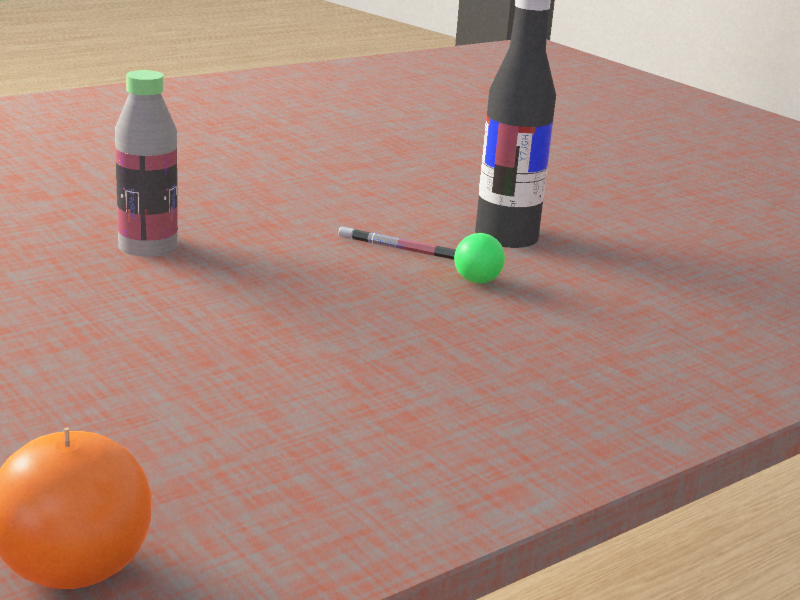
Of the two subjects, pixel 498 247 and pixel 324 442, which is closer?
pixel 324 442

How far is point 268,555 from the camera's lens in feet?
2.247

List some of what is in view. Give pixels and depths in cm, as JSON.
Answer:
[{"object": "pencil", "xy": [397, 243], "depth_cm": 110.1}, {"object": "bottle", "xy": [146, 169], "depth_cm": 101.8}]

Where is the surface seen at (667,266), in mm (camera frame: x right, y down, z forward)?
(242, -30, 1111)

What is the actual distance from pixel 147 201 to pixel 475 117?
58.3 centimetres

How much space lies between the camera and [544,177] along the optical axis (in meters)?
1.115

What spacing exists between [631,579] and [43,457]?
1.364m

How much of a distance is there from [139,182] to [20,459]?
0.435 metres

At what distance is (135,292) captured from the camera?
985 mm

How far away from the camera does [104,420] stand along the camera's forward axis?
0.804 metres

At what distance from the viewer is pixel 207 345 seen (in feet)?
2.985

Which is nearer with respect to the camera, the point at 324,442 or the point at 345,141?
the point at 324,442

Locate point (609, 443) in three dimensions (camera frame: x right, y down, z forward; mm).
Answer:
(140, 96, 821)

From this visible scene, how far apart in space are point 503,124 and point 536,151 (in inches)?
1.53

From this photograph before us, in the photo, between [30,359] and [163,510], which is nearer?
[163,510]

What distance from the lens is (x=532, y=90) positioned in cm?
106.8

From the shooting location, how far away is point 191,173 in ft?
4.104

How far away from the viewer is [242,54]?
14.996 ft
